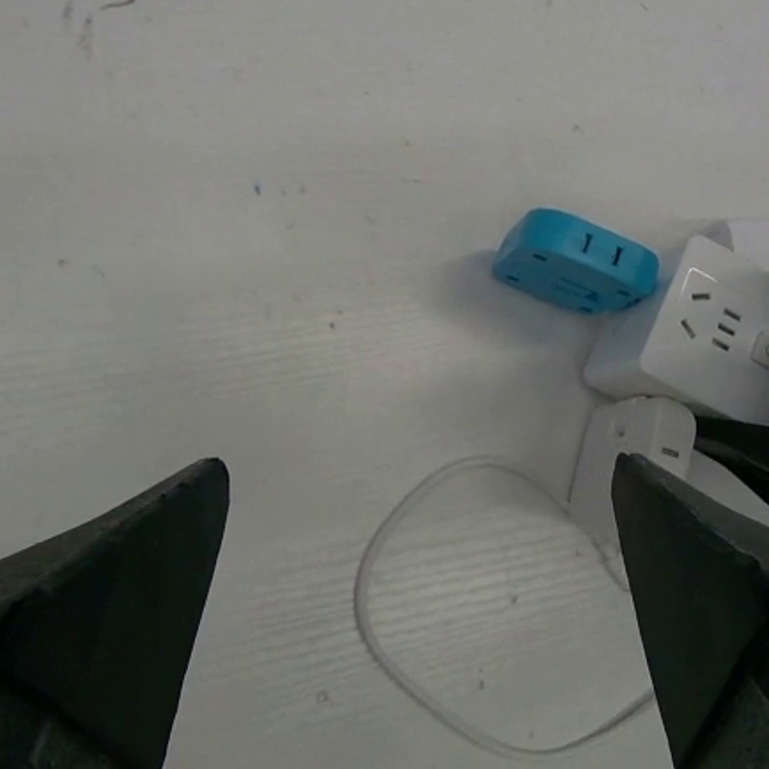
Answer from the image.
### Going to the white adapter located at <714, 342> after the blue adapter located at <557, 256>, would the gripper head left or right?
Right.

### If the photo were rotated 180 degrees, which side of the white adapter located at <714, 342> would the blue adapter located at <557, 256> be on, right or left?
Right.

